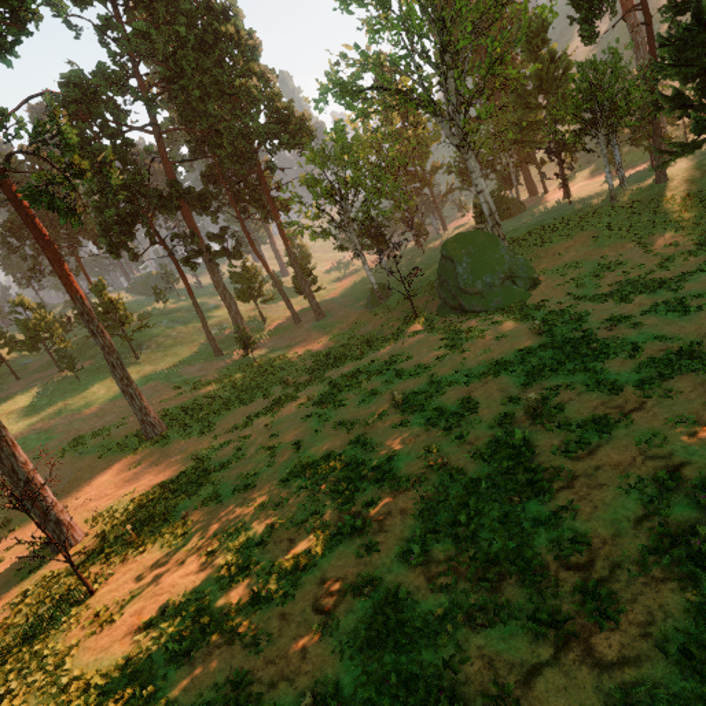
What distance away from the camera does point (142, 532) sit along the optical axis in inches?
709

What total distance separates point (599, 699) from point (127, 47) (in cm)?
4470

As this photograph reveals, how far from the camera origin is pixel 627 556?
342 inches

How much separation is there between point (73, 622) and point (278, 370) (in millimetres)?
23006

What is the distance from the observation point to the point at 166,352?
49.6 metres

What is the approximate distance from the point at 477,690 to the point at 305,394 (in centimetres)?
1993

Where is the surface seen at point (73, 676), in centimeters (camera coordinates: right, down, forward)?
(-741, 866, 1187)

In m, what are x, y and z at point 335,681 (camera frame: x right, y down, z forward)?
(-0.33, 6.71, 8.67)

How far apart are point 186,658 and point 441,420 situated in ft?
36.1

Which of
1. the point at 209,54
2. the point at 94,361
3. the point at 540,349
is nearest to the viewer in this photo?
the point at 540,349

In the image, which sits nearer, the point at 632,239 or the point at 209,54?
the point at 632,239

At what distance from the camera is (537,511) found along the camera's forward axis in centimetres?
1080

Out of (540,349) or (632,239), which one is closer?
(540,349)

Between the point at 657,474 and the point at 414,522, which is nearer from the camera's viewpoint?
the point at 657,474

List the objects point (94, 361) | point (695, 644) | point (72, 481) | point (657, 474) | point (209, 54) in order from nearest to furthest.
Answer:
point (695, 644), point (657, 474), point (72, 481), point (209, 54), point (94, 361)

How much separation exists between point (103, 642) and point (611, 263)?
31.1 metres

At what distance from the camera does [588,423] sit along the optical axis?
13310 mm

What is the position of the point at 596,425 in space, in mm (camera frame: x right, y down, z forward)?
(7617, 2265, 13087)

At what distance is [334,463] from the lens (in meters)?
17.1

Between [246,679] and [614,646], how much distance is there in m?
7.62

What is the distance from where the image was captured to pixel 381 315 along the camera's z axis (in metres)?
38.4

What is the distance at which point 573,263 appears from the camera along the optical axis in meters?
29.8

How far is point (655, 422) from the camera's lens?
40.3 ft
